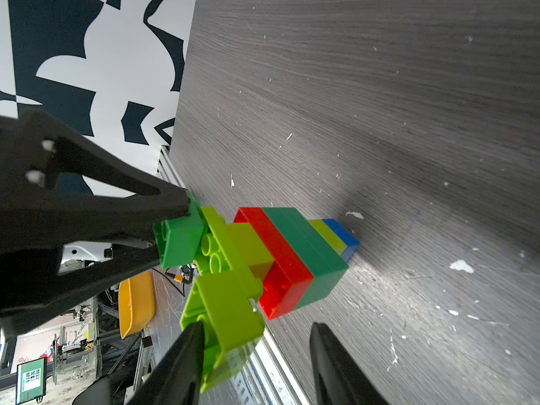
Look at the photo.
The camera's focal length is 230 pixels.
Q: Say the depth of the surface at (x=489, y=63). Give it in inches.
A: ~5.4 in
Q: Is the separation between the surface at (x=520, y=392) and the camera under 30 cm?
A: yes
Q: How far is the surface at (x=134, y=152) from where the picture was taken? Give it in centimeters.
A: ~62.6 cm
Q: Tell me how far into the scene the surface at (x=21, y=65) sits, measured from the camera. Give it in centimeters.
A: ~43.8 cm
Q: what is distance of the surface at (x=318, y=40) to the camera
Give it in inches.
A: ~9.1 in
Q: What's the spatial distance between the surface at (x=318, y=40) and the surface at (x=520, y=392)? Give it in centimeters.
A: ~28.2 cm
